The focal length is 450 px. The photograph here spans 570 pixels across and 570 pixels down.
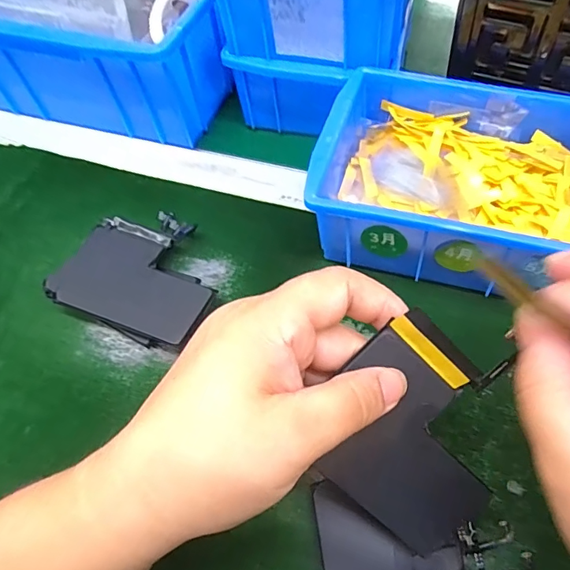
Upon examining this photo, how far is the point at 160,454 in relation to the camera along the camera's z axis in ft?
0.435

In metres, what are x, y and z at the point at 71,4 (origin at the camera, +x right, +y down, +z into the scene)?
(-0.157, -0.210, 0.396)

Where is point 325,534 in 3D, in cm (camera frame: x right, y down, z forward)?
(2.0, 12.1, 20.3)

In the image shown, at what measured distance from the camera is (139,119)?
1.290 feet

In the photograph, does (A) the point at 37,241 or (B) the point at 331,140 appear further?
(A) the point at 37,241

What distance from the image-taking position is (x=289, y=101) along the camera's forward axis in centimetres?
38.3

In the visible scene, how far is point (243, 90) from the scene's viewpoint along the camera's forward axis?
0.384 meters

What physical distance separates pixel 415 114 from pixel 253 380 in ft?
0.891

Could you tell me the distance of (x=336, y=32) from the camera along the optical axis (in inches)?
12.69

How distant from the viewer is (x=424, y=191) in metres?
0.287

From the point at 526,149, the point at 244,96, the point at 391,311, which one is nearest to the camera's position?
the point at 391,311

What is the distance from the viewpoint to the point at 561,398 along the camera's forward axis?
0.392 feet

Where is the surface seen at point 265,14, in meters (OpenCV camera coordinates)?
(-0.009, -0.179, 0.329)

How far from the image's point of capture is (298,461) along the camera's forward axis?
0.134m

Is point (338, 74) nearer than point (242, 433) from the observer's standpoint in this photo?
No

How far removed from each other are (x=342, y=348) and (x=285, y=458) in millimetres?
53

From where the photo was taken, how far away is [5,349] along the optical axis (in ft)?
0.990

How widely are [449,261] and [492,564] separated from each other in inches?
6.63

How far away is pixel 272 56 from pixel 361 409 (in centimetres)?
29.1

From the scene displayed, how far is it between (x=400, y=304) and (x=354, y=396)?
0.042 m

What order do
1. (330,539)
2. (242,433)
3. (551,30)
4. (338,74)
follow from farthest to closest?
(338,74)
(551,30)
(330,539)
(242,433)

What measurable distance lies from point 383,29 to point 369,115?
57 mm

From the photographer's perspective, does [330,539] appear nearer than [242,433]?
No
